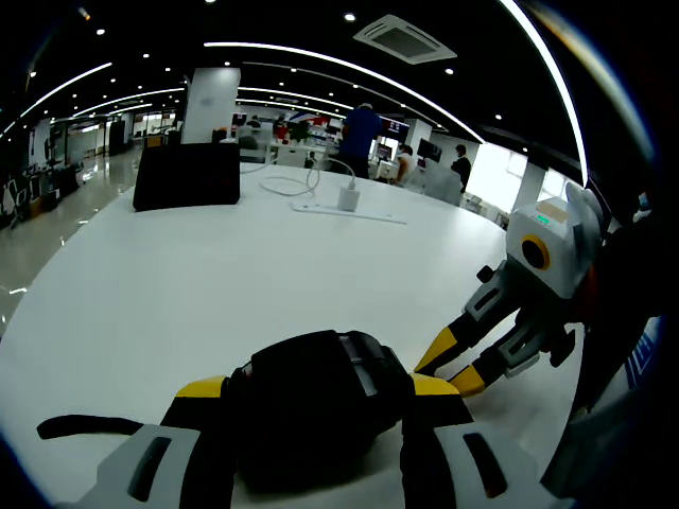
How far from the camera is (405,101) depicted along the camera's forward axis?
4.221 meters

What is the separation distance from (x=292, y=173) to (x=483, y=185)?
19.862 ft

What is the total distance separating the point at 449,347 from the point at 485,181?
21.273ft

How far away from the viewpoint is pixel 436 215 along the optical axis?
796 millimetres

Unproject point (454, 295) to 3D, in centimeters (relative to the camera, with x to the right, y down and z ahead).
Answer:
(19.7, 4.1, 30.7)

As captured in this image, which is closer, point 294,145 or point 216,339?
point 216,339

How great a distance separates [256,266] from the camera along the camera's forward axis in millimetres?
261

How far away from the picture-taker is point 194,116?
11.992 ft

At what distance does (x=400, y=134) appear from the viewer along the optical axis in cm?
356.4

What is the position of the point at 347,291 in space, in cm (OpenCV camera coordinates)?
(2.4, 2.6, 26.0)

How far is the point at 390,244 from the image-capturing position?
0.414 m

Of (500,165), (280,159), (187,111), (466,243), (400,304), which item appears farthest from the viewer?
(500,165)

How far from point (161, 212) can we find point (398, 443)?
1.550 ft

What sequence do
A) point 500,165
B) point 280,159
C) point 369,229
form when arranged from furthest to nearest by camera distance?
point 500,165 → point 280,159 → point 369,229

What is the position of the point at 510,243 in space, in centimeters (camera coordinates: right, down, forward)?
(15.2, -2.1, 14.0)

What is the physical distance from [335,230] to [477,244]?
21.03 inches

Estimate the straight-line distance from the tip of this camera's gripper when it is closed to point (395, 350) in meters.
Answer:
0.103

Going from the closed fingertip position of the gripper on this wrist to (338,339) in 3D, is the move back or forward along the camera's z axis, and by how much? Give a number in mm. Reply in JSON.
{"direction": "back", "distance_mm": 29}

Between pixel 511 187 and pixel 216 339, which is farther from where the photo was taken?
pixel 511 187

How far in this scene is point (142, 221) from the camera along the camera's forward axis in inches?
11.42

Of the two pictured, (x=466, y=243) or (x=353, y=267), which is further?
(x=466, y=243)

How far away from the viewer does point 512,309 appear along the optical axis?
5.66 inches

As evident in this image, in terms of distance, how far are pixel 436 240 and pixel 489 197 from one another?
5.857m

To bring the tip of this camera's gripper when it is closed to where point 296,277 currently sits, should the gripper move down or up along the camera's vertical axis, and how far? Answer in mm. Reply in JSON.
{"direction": "up", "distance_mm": 49}

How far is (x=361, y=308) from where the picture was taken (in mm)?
240

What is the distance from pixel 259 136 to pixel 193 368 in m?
3.163

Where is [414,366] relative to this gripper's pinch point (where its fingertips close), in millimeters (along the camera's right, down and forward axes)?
(77, 31, 68)
